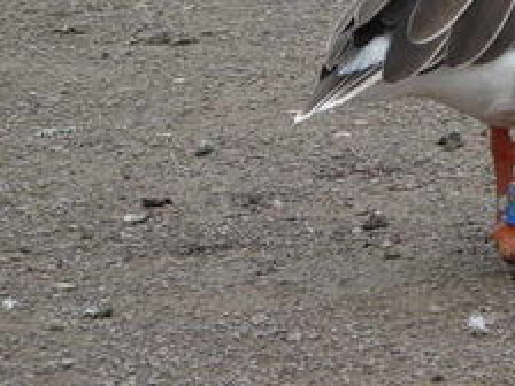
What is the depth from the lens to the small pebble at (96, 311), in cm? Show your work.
Edges: (82, 312), (114, 312)
Actual size parallel to the image plane ≈ 8.0 cm
Size in the image = 114 - 82 = 32 px
Focal length ≈ 3740 px
Distance from the camera = focal length · actual size / size in the image = 3740 · 8.0 / 32 = 935.0 cm
